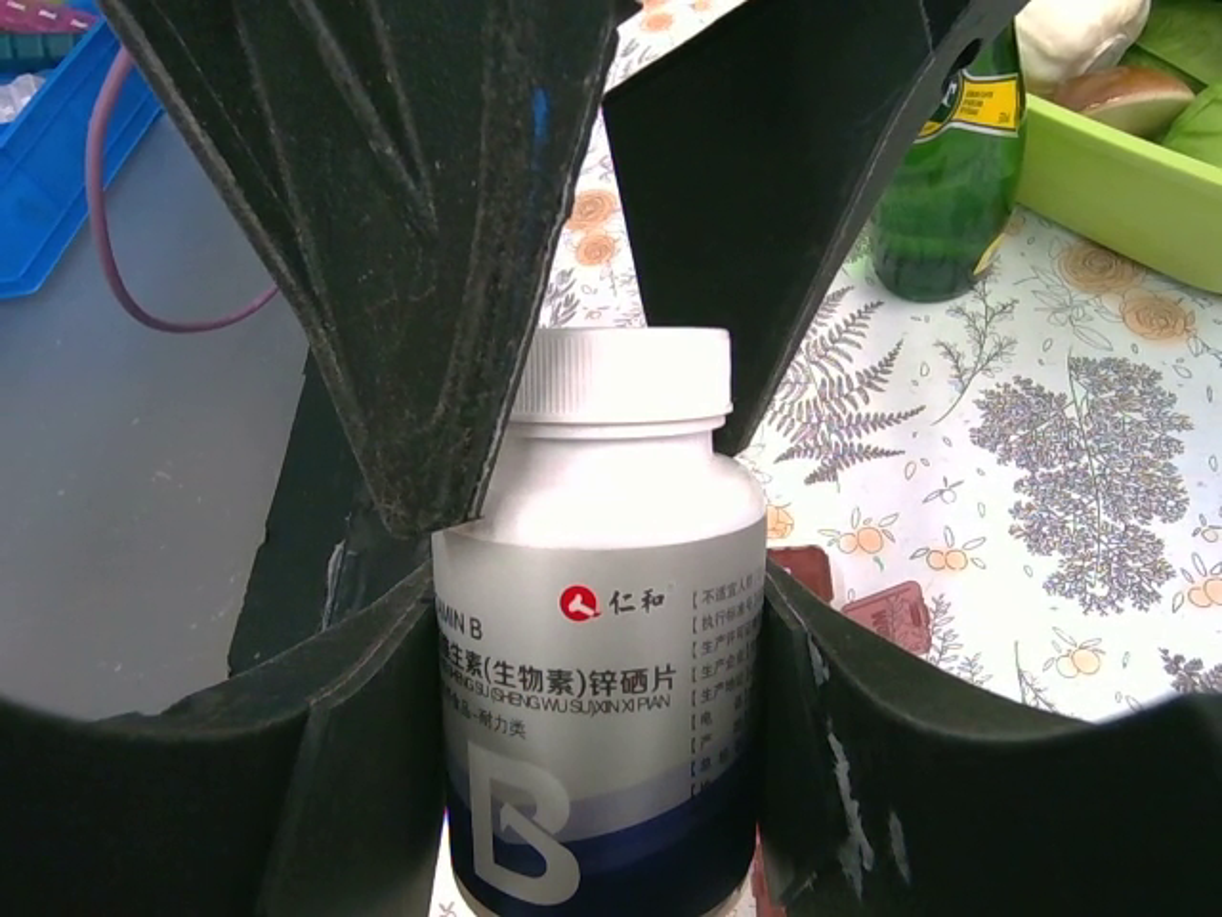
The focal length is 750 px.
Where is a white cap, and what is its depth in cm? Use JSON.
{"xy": [615, 392], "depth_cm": 9.4}
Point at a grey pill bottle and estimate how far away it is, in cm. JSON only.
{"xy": [592, 707], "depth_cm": 9.5}
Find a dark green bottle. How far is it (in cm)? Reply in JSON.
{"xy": [946, 172], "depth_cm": 33.1}
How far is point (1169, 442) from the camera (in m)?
0.328
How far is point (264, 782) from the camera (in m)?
0.060
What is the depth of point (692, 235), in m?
0.139
